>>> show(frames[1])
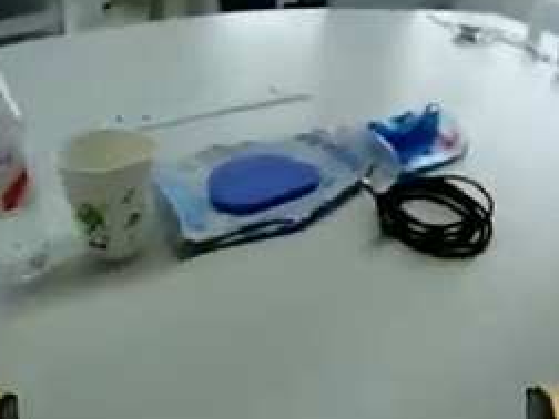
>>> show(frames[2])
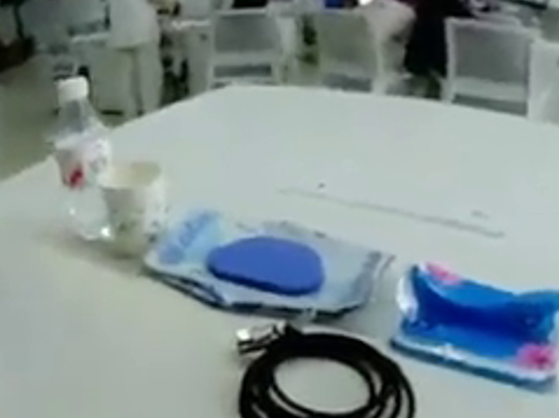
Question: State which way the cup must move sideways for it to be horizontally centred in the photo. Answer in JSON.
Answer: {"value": "right"}

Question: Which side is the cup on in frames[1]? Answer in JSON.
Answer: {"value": "left"}

